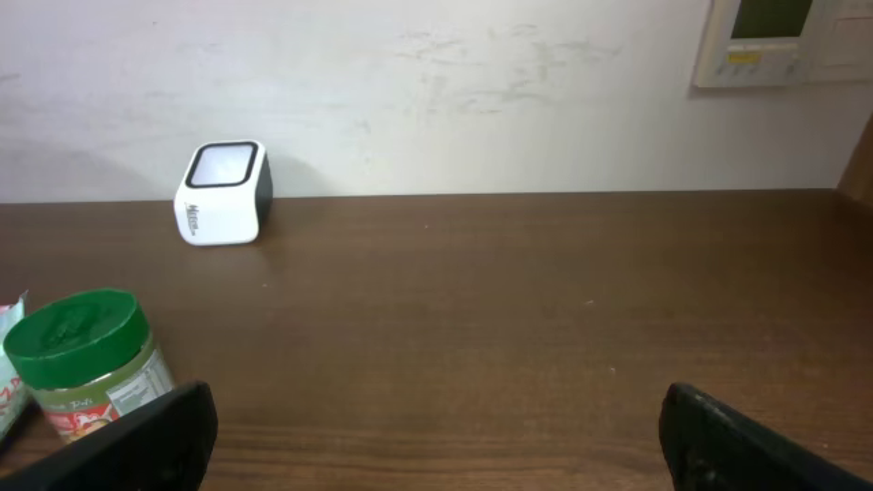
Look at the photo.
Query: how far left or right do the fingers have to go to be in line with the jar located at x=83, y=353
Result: My estimate is 19.4 centimeters left.
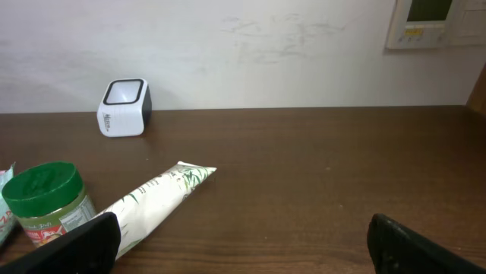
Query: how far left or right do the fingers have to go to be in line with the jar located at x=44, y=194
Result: My estimate is 19.6 centimeters left.
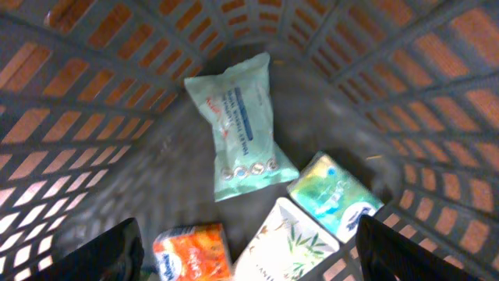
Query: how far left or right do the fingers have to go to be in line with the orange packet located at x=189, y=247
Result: My estimate is 6.2 centimeters left.
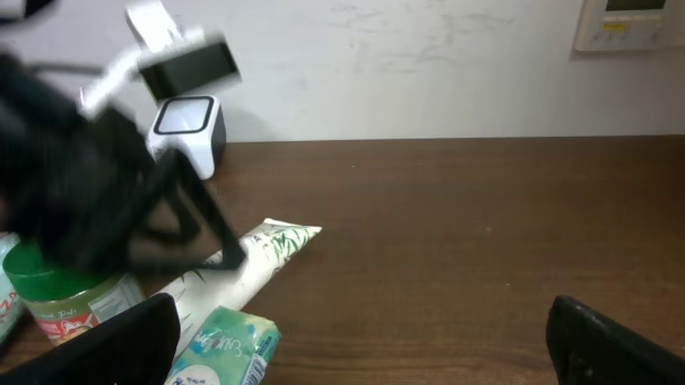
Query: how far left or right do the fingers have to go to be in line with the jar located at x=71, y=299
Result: My estimate is 19.1 centimeters left.
